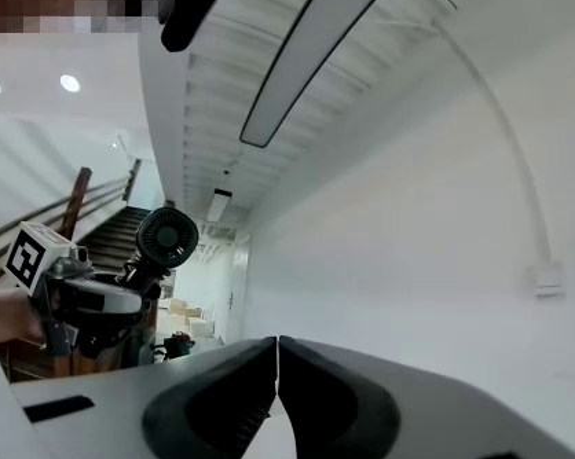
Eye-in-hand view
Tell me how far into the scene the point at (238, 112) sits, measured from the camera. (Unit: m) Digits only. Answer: 1.42
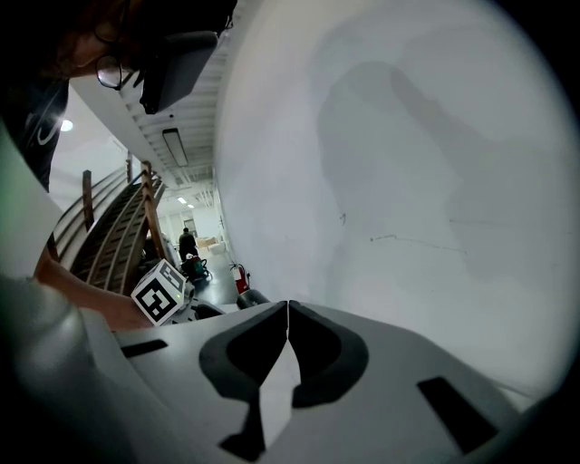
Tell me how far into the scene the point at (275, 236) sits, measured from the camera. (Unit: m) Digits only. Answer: 0.53
